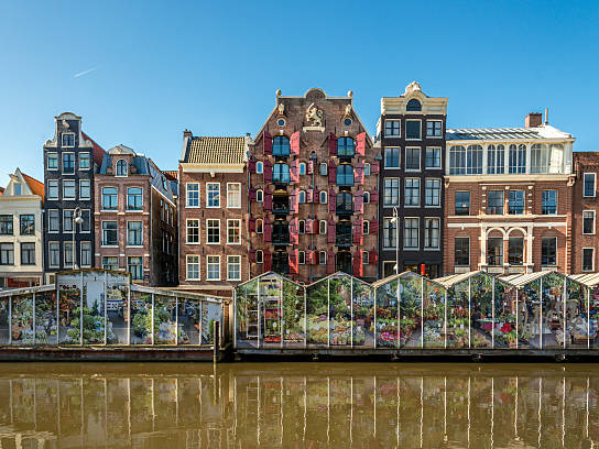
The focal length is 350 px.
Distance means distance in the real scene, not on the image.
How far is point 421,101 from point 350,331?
22388 millimetres

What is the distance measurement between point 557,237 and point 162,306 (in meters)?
33.5

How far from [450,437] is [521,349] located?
11.1m

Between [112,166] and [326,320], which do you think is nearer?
[326,320]

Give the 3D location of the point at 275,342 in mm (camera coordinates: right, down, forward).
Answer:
(-1409, 7018, 20727)

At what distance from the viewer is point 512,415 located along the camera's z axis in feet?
47.7

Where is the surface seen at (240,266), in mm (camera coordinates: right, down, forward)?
(-5376, 3862, 31794)

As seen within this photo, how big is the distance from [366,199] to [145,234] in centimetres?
2007

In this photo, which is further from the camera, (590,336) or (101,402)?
(590,336)

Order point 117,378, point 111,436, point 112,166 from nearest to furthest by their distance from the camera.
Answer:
point 111,436 < point 117,378 < point 112,166

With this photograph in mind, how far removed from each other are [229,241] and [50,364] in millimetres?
15717

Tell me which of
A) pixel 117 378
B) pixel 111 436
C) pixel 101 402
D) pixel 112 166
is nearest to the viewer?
pixel 111 436

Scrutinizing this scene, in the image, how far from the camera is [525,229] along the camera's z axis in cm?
3194

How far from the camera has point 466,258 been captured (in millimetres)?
32093

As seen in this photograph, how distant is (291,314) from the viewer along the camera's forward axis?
2079cm

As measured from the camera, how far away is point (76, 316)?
2059 cm

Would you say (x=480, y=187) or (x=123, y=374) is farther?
(x=480, y=187)

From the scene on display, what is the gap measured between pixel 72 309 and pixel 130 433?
11131 millimetres

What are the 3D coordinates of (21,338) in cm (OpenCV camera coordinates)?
(-1653, 677, 2048)

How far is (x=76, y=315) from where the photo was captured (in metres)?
20.6

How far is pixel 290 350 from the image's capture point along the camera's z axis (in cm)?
2065

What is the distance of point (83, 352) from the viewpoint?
806 inches

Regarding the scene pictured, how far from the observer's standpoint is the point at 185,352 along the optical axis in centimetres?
2067
